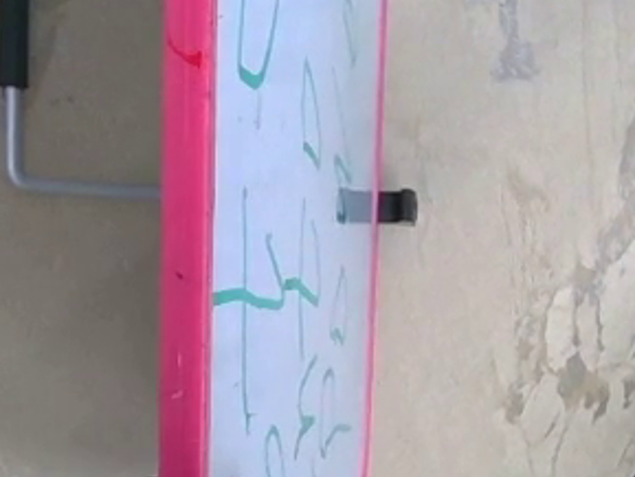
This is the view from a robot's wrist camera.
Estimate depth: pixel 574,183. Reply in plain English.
In this image, the depth of pixel 574,183 is roughly 0.502m.

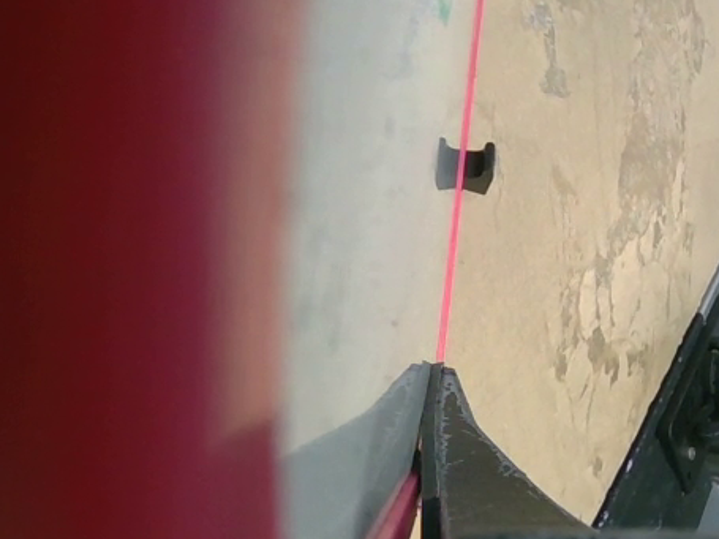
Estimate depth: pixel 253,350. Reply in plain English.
In this image, the depth of pixel 253,350 is roughly 0.207m.

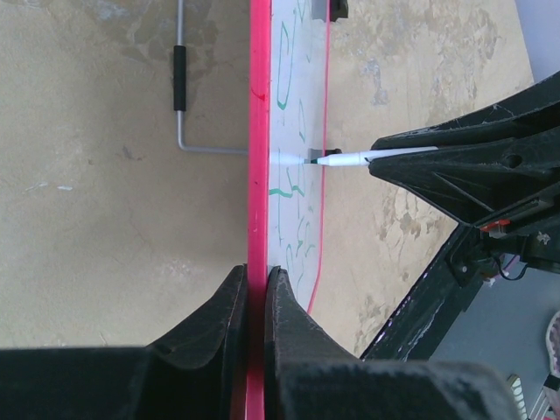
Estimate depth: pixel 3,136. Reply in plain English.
In this image, the depth of pixel 3,136 is roughly 0.257m.

